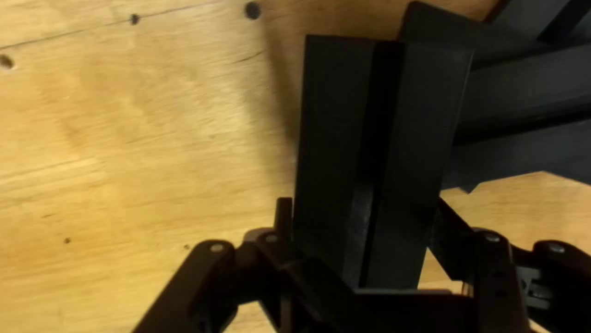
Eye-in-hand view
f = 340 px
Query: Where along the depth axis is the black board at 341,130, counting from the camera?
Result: The camera is 14.8cm from the black board at 341,130.
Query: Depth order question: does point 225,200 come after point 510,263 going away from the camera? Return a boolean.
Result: True
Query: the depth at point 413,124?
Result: Around 14.4cm.
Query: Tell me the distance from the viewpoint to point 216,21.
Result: Estimated at 19.5cm.
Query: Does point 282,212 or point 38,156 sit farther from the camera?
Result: The farther one is point 38,156.
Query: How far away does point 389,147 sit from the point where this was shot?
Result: It's about 14.7cm away.
